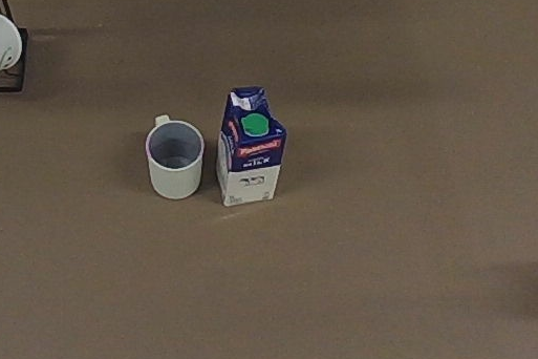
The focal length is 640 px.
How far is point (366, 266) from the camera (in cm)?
91.7
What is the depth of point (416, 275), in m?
0.909
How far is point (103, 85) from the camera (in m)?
1.098
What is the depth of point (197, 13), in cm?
120.3
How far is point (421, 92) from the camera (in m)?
1.095
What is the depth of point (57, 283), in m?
0.894
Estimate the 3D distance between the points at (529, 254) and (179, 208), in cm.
51.0
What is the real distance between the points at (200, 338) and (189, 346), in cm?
1.9
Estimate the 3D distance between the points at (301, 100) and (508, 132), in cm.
33.6
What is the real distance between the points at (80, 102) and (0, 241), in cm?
26.3
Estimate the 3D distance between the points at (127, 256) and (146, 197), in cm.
9.5
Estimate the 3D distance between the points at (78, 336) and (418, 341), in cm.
45.3
